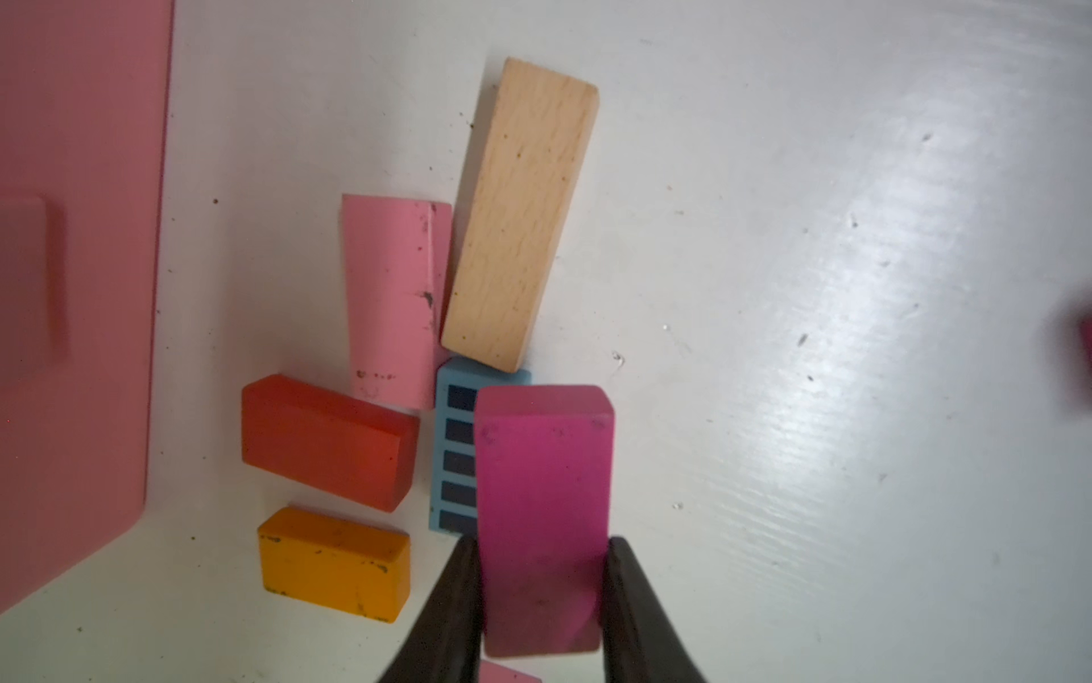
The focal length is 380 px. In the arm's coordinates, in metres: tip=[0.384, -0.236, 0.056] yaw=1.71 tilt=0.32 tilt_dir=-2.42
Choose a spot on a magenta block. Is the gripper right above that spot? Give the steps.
Magenta block: pixel (543, 472)
Going straight down, the gripper lands at: (545, 555)
Gap right in the image ≈ 0.003 m
Gap up in the image ≈ 0.030 m
Image right, in the arm's axes = (cos(yaw), sin(yaw)) = (cos(1.71), sin(1.71)) = (-0.139, 0.990)
Image up, in the arm's axes = (-sin(yaw), cos(yaw)) = (-0.990, -0.139)
Move = gap right × image right + gap up × image up = 0.003 × (-0.139, 0.990) + 0.030 × (-0.990, -0.139) = (-0.030, -0.001) m
Goal = tip + move = (0.384, -0.236) + (-0.030, -0.001) = (0.354, -0.237) m
Distance to move = √((-0.030)² + (-0.001)²) = 0.030 m
Lined up (within 0.02 m)? 0.030 ≥ 0.02, so no
